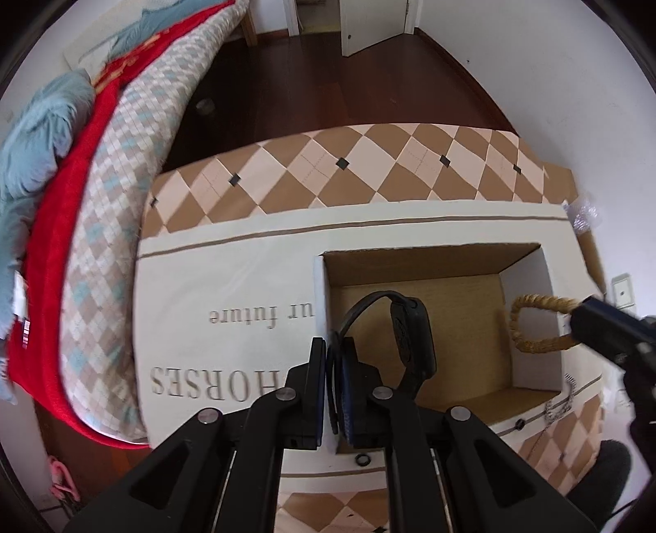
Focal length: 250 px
**Can you tell how far the spot at pixel (337, 263) is from the camera in centimetres?**
It's about 16.4 cm away.

**Find the distance between the spot at pixel (264, 210) and the camera. [centimetres]**
The spot at pixel (264, 210) sits about 24.2 cm away.

**How far is it from the spot at pixel (186, 456) over to the spot at pixel (354, 392) in centimetres?**
Approximately 6.1 cm.

**So how far away from us is the spot at pixel (354, 392) in this picture in centimetres?**
Its depth is about 8.2 cm.

**Which of the spot at pixel (435, 399) and the spot at pixel (186, 456) is at the greater distance from the camera?**
The spot at pixel (435, 399).

